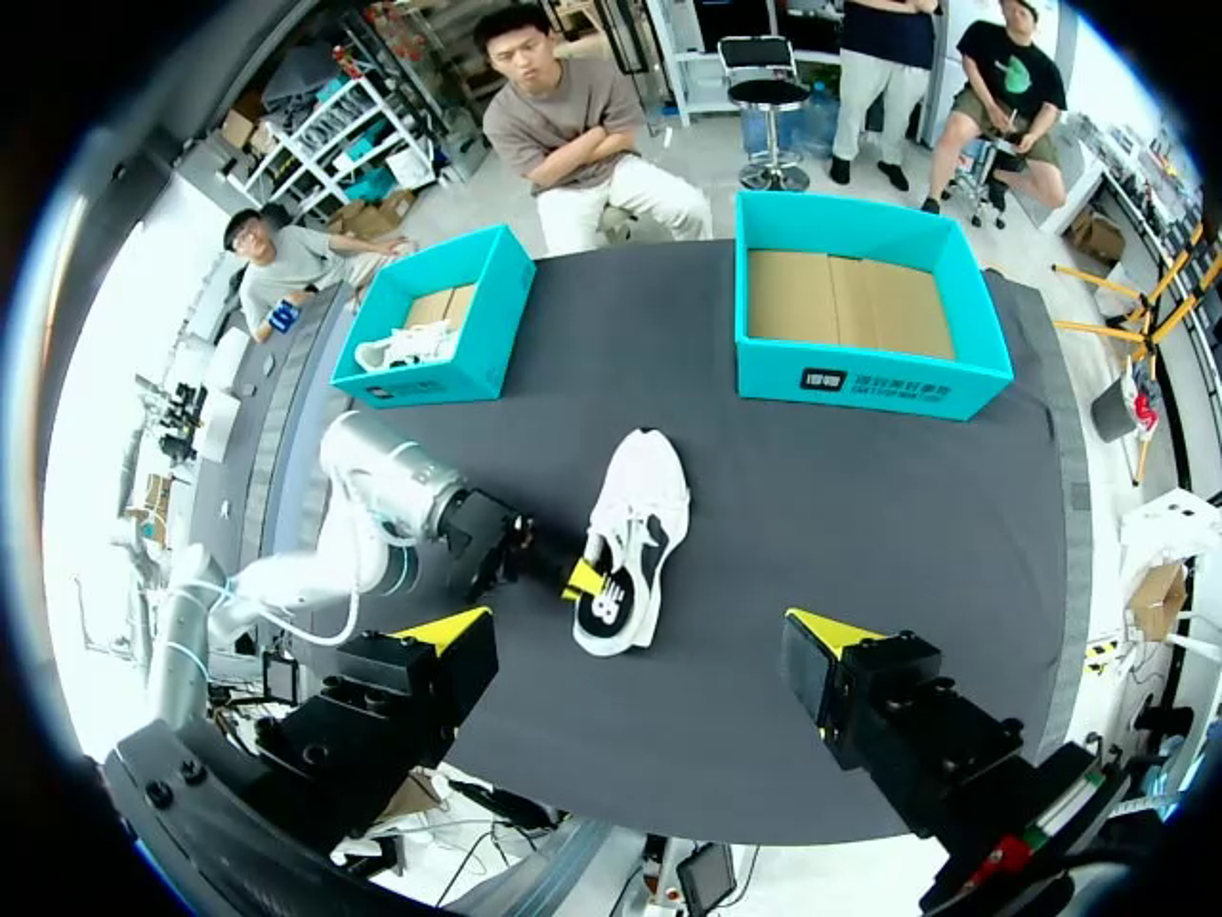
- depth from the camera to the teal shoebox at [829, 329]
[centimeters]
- about 54 cm
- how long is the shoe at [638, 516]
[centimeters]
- about 27 cm
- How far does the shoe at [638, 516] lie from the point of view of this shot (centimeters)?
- about 46 cm
